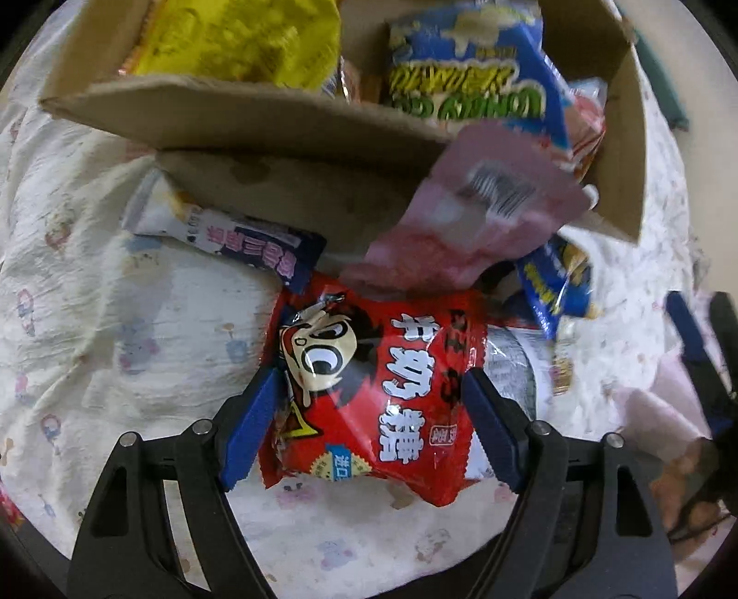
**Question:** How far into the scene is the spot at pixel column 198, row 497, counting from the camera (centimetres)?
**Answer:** Depth: 4.4 cm.

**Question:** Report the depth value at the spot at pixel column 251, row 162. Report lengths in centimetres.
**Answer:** Maybe 11.1 cm.

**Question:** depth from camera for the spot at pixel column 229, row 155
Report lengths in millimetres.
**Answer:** 107 mm, roughly.

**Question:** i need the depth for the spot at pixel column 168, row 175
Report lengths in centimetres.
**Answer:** Its depth is about 9.5 cm.

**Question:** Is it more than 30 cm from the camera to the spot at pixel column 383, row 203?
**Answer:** No

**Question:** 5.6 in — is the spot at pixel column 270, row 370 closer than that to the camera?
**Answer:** Yes

